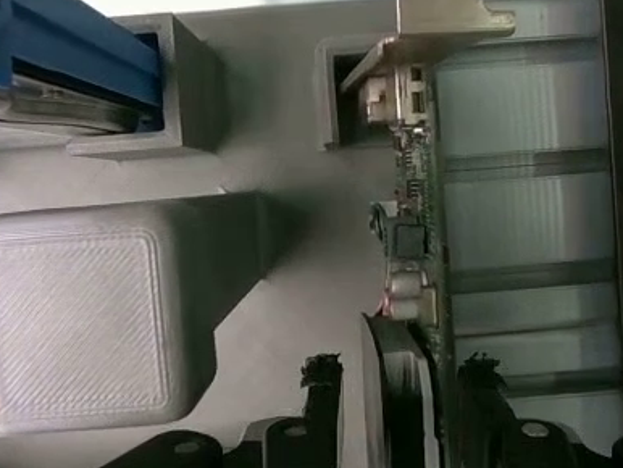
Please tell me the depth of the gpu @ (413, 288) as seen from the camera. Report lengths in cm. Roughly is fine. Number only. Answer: 15
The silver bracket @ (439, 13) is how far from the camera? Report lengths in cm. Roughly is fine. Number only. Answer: 10
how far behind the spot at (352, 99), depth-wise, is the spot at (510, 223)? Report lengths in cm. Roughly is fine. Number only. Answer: 3
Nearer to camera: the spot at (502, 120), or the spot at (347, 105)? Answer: spot at (347, 105)
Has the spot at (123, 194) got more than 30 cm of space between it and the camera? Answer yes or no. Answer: no
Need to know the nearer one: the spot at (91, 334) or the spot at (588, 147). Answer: spot at (91, 334)
